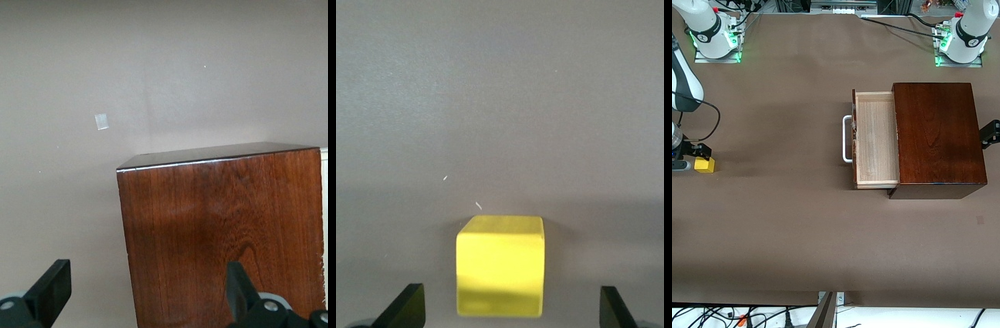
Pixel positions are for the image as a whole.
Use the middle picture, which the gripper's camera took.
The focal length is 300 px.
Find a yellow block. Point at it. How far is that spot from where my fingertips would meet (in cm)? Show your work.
Where the fingertips would meet: pixel (515, 293), depth ≈ 16.4 cm
Yellow block: pixel (500, 265), depth ≈ 16.5 cm
Forward = object depth - fingertip depth = 16.5 - 16.4 = 0.1 cm
Right of the fingertips ≈ -0.8 cm
Down from the fingertips ≈ -1.5 cm
Total distance = √(forward² + right² + down²) = √(0.1² + (-0.8)² + (-1.5)²) = 1.7 cm
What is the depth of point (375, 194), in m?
0.211
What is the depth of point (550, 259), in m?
0.218
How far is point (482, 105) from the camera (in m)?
0.204
